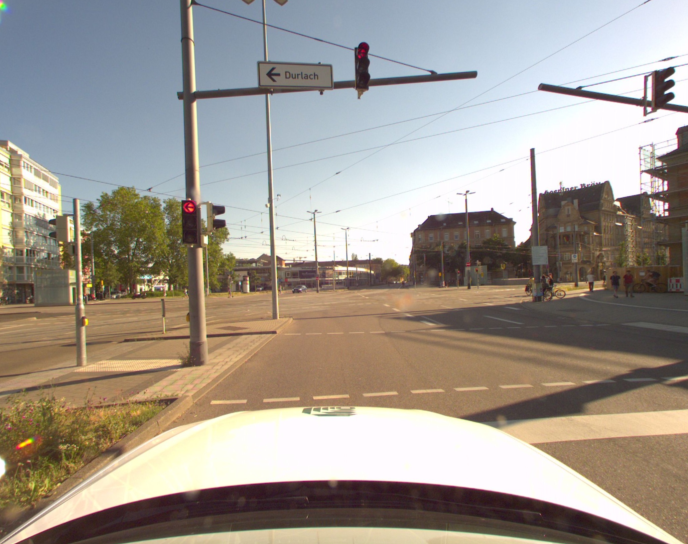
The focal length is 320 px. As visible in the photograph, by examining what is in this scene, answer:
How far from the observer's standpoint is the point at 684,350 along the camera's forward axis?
294 inches

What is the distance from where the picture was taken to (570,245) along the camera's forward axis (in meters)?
82.8

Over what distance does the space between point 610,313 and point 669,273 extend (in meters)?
16.5

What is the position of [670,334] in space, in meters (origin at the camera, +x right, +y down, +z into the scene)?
(9.32, 1.79, 9.86)

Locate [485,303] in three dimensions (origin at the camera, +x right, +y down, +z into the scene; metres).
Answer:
(9.49, 2.13, 22.64)

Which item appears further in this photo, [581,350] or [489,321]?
[489,321]

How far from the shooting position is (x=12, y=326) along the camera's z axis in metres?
14.7

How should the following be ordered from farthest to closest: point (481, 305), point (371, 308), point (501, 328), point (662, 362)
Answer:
point (481, 305) > point (371, 308) > point (501, 328) > point (662, 362)

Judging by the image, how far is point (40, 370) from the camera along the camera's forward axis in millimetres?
6170

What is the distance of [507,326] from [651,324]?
4.82m

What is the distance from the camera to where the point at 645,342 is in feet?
28.1

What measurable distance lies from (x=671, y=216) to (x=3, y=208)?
7834 cm

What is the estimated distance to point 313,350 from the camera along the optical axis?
7679mm

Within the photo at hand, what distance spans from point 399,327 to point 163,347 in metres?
7.66

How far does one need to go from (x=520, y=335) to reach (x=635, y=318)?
23.1 feet

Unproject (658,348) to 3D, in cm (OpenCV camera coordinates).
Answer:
(708, 172, 775)

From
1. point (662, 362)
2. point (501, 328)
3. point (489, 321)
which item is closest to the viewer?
point (662, 362)

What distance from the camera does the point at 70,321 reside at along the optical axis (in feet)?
55.7

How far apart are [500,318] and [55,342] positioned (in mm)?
16247

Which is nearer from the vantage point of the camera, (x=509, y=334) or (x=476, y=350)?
(x=476, y=350)

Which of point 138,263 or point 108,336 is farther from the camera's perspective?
point 138,263

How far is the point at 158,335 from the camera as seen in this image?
32.4 feet

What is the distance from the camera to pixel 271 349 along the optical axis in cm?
770
